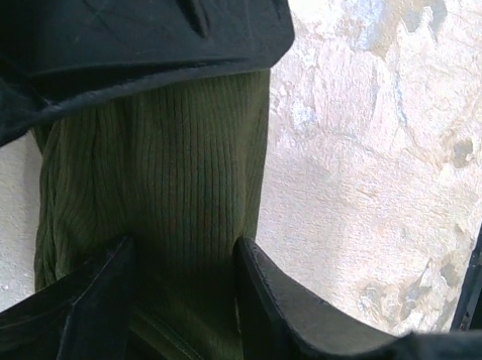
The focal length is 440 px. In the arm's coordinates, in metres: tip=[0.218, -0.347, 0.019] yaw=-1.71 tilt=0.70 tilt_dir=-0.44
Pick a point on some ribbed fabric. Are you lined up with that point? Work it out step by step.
Ribbed fabric: pixel (152, 174)
Where the gripper would land if lowered vertically: (185, 244)
Gap right in the image ≈ -0.013 m
Gap up in the image ≈ 0.026 m
Image right, in the arm's axes = (cos(yaw), sin(yaw)) = (cos(-1.71), sin(-1.71)) = (-0.139, -0.990)
Image up, in the arm's axes = (-sin(yaw), cos(yaw)) = (0.990, -0.139)
Move = gap right · image right + gap up · image up = -0.013 · (-0.139, -0.990) + 0.026 · (0.990, -0.139) = (0.028, 0.009) m
New position = tip + move = (0.218, -0.347) + (0.028, 0.009) = (0.246, -0.338) m
Distance to move = √(0.028² + 0.009²) = 0.029 m
Lined up (within 0.02 m)? 0.029 ≥ 0.02, so no
